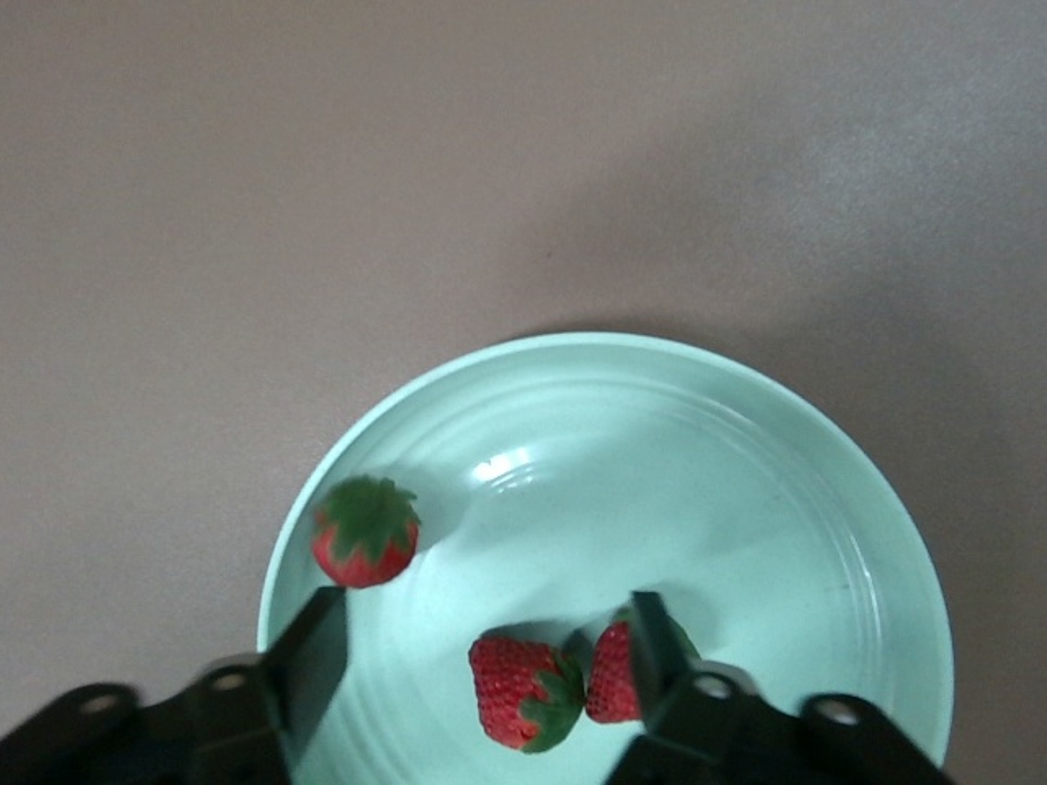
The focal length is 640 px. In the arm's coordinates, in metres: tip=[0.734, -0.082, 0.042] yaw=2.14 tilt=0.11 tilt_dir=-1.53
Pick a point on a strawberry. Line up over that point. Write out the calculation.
Strawberry: at (365, 540)
Where the gripper would land: (507, 588)
Offset right in the picture ≈ -0.037 m
Offset up in the picture ≈ 0.021 m
Picture right, in the arm's axes = (cos(yaw), sin(yaw)) = (cos(2.14), sin(2.14)) = (-0.539, 0.842)
Picture up, in the arm's axes = (-sin(yaw), cos(yaw)) = (-0.842, -0.539)
Move = offset right × picture right + offset up × picture up = -0.037 × (-0.539, 0.842) + 0.021 × (-0.842, -0.539) = (0.002, -0.042) m
New position = tip + move = (0.734, -0.082) + (0.002, -0.042) = (0.736, -0.124) m
Distance to move = √(0.002² + (-0.042)²) = 0.042 m
Lined up before the move (within 0.02 m)? 0.042 ≥ 0.02, so no
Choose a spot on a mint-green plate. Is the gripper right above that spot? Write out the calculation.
Mint-green plate: at (583, 466)
Where the gripper would land: (507, 588)
Offset right in the picture ≈ 0.024 m
Offset up in the picture ≈ 0.040 m
Picture right, in the arm's axes = (cos(yaw), sin(yaw)) = (cos(2.14), sin(2.14)) = (-0.539, 0.842)
Picture up, in the arm's axes = (-sin(yaw), cos(yaw)) = (-0.842, -0.539)
Move = offset right × picture right + offset up × picture up = 0.024 × (-0.539, 0.842) + 0.040 × (-0.842, -0.539) = (-0.047, -0.001) m
New position = tip + move = (0.734, -0.082) + (-0.047, -0.001) = (0.687, -0.083) m
Distance to move = √((-0.047)² + (-0.001)²) = 0.047 m
Lined up (within 0.02 m)? 0.047 ≥ 0.02, so no
